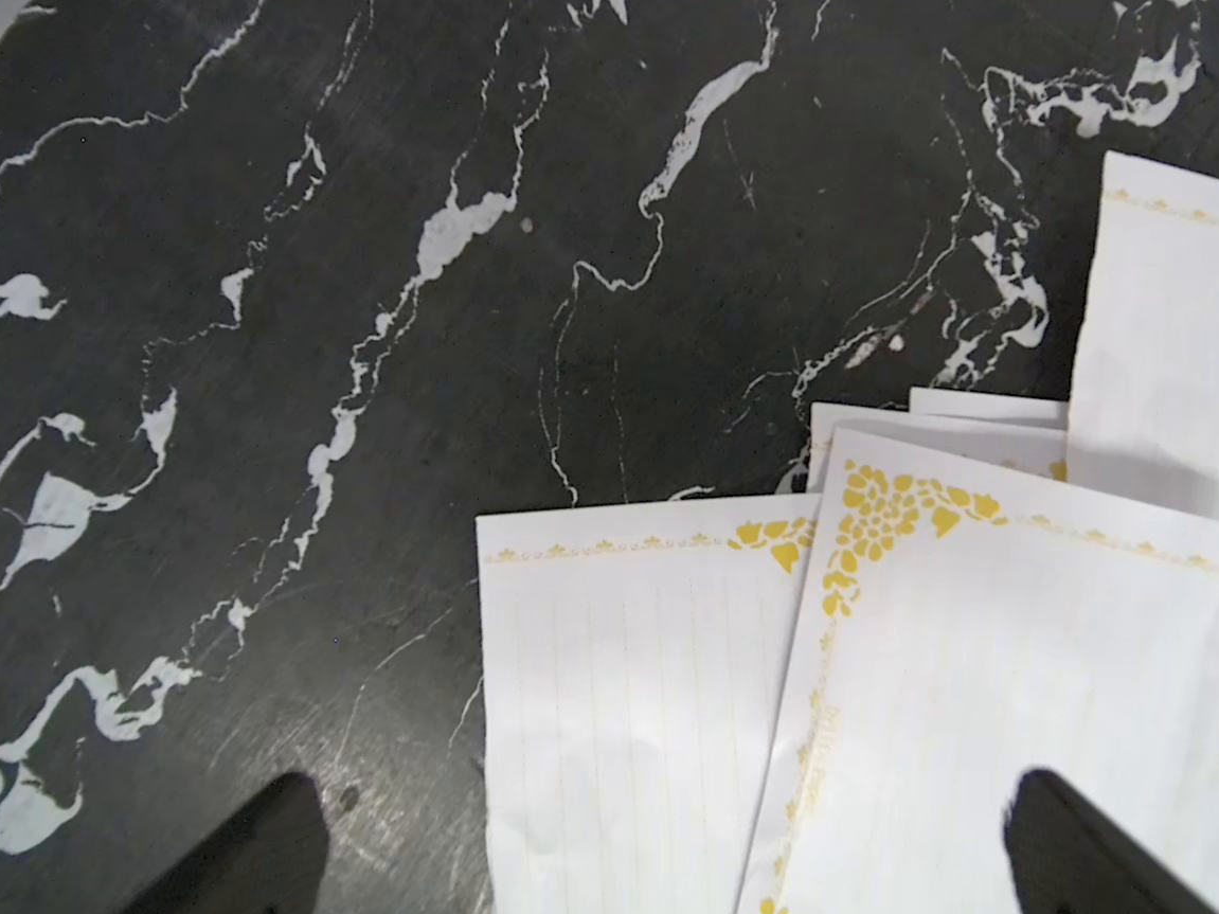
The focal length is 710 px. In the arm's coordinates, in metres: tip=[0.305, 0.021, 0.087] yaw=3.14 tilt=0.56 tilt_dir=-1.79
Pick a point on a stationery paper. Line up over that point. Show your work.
Stationery paper: pixel (638, 606)
Going straight down, the gripper lands at: (627, 661)
Error right in the picture ≈ 0.003 m
Error up in the picture ≈ 0.012 m
Picture right, in the arm's axes = (cos(yaw), sin(yaw)) = (cos(3.14), sin(3.14)) = (-1.000, 0.002)
Picture up, in the arm's axes = (-sin(yaw), cos(yaw)) = (-0.002, -1.000)
Move = error right · picture right + error up · picture up = 0.003 · (-1.000, 0.002) + 0.012 · (-0.002, -1.000) = (-0.003, -0.012) m
Target = tip + move = (0.305, 0.021) + (-0.003, -0.012) = (0.302, 0.009) m
Length of the move = √((-0.003)² + (-0.012)²) = 0.012 m
Lined up already (within 0.02 m)? 0.012 < 0.02, so yes
